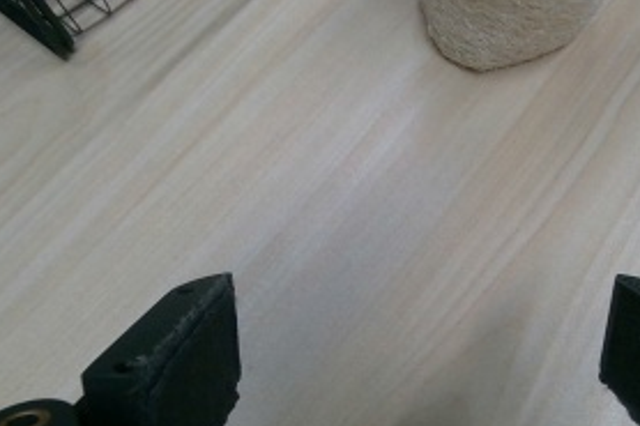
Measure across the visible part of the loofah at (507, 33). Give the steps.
Actual size ≈ 4.9 cm
Opposite edges: (429, 33), (576, 33)
Apparent size = 576 - 429 = 147 px
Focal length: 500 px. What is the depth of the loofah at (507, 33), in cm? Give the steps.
Distance from the camera = focal length · actual size / apparent size = 500 · 4.9 / 147 = 16.7 cm
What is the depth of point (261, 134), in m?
0.171
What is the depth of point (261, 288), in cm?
15.3
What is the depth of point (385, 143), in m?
0.168
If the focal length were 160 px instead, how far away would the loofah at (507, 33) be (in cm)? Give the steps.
Distance from the camera = focal length · actual size / apparent size = 160 · 4.9 / 147 = 5.3 cm
